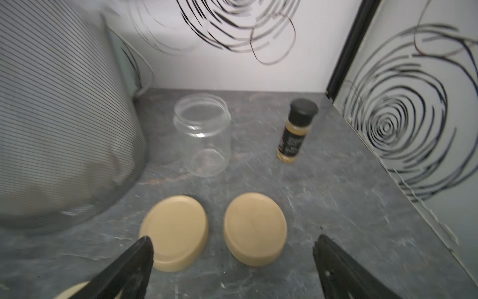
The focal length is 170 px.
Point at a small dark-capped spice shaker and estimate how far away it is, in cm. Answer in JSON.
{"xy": [304, 109], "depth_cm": 24.6}
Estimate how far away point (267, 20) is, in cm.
43.7
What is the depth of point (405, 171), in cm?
32.4
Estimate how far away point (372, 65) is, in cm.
40.6
